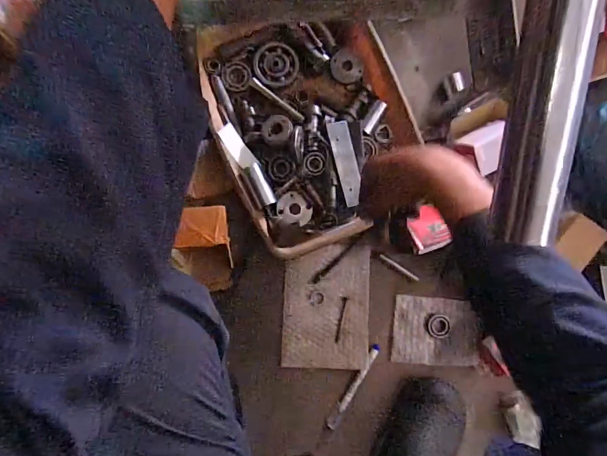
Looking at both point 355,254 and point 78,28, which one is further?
point 355,254

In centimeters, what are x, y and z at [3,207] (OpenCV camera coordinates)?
(-38.0, -2.6, 47.8)

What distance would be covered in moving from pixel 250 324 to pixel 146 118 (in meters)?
0.34

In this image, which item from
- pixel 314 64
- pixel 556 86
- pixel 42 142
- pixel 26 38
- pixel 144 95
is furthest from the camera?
pixel 314 64

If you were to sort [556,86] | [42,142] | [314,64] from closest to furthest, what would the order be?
1. [556,86]
2. [42,142]
3. [314,64]

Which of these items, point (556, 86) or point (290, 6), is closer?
point (556, 86)

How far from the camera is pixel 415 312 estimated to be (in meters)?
0.60

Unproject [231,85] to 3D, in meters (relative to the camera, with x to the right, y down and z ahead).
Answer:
(-0.111, -0.219, 0.580)

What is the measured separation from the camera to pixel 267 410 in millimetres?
554

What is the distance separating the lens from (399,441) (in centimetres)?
55.2

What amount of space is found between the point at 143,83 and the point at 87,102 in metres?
0.08

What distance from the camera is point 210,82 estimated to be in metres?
0.57

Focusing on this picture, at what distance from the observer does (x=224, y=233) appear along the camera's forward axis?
1.723ft

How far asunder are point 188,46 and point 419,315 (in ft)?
1.77

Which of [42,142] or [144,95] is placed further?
[144,95]

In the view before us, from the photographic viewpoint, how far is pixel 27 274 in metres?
0.50

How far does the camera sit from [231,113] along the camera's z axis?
574 millimetres

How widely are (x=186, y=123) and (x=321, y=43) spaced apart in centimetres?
24.5

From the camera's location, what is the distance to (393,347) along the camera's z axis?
58.9 centimetres

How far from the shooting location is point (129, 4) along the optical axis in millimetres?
498

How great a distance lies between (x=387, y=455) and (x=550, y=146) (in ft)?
1.78

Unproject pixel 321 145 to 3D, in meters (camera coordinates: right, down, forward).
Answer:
(0.028, -0.125, 0.569)

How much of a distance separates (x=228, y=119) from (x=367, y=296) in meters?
0.35
